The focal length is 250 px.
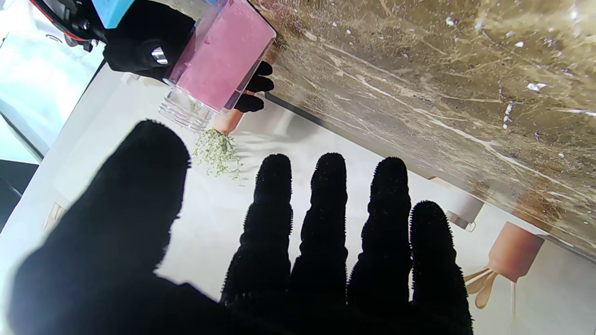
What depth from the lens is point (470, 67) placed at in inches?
6.32

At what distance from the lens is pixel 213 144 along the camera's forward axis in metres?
0.759

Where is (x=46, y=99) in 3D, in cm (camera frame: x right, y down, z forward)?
(-184.8, -52.3, 181.4)

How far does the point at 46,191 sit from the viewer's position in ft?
2.767

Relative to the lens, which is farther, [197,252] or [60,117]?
[60,117]

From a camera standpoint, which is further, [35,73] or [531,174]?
[35,73]

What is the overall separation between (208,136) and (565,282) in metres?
0.897

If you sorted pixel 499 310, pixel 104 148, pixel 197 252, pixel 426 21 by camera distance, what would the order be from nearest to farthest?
pixel 426 21
pixel 499 310
pixel 197 252
pixel 104 148

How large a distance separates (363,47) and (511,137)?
5.63 inches

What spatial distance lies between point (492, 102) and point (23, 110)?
2.839 meters

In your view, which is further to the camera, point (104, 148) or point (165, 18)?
point (104, 148)

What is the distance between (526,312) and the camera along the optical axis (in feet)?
1.608

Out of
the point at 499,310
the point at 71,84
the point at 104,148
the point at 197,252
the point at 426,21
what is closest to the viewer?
the point at 426,21

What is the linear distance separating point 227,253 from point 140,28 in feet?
1.863

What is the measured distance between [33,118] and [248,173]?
2.228 m

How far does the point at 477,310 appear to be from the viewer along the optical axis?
20.34 inches

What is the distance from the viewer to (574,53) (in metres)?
0.114

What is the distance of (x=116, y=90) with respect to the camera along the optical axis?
85.0cm

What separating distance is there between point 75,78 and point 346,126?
7.012ft

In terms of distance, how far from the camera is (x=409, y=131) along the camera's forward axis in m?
0.327

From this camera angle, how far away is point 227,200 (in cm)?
72.2

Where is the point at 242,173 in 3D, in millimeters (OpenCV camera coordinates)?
(-167, 6, 723)

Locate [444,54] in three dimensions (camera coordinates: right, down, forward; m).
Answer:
(0.092, -0.075, 0.162)
